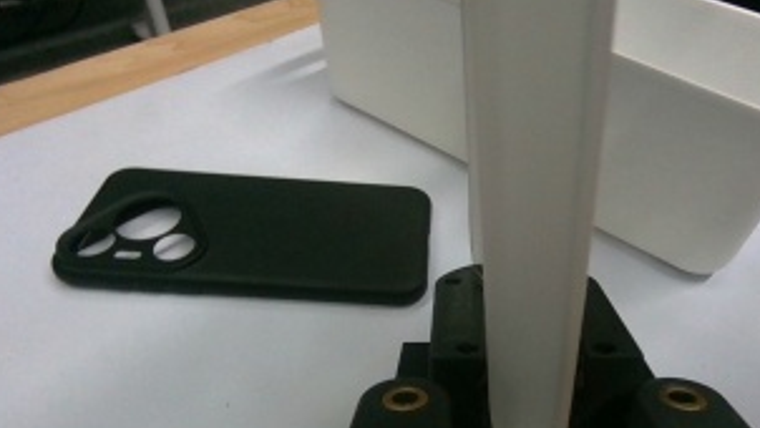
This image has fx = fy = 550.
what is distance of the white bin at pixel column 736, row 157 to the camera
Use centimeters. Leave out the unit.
22.5

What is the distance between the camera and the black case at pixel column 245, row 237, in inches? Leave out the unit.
10.0

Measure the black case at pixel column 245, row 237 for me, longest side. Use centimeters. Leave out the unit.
16.0

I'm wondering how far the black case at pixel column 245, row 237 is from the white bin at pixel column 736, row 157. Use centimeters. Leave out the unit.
21.9

